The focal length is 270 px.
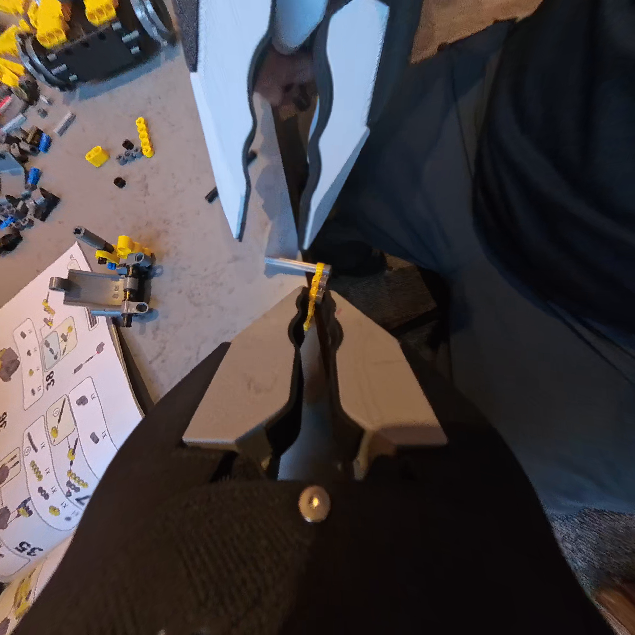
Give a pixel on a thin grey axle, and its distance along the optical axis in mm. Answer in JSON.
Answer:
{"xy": [290, 265], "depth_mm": 155}

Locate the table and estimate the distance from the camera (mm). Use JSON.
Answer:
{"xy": [192, 213], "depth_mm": 190}

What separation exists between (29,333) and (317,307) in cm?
21.8

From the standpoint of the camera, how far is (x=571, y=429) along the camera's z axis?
21.1cm

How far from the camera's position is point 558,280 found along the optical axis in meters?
0.200

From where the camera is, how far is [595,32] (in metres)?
0.133

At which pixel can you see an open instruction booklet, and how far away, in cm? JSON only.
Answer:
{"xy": [51, 412], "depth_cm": 16.5}

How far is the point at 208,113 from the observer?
10.8cm

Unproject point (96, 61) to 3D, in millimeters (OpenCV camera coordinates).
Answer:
(-187, -216, 225)

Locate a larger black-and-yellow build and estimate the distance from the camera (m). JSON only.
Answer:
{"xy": [79, 44], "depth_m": 0.213}

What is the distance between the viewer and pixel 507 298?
0.816 feet

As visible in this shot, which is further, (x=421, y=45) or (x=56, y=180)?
(x=421, y=45)

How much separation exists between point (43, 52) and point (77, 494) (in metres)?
0.345

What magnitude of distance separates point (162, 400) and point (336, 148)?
0.122 meters

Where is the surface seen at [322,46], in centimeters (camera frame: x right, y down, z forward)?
(0.2, -11.0, 10.8)

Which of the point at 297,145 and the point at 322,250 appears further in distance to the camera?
the point at 322,250

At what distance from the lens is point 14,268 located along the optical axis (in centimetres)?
21.9

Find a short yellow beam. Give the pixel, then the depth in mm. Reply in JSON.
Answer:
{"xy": [144, 137], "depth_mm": 213}

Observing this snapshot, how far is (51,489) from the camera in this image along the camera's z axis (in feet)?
0.488

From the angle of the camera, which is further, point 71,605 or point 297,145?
point 297,145

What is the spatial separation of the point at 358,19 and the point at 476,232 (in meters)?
0.217

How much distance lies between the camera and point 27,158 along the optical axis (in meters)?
0.246
